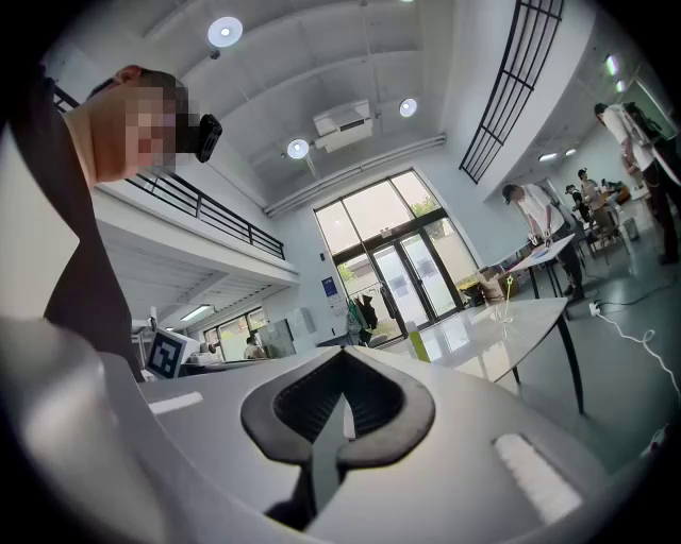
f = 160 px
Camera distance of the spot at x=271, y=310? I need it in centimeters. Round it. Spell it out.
four hundred three centimetres
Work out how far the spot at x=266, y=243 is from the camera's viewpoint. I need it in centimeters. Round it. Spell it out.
three hundred sixty-eight centimetres
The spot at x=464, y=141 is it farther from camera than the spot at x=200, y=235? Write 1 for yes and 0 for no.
1
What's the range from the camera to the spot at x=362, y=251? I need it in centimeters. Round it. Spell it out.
four hundred fifteen centimetres
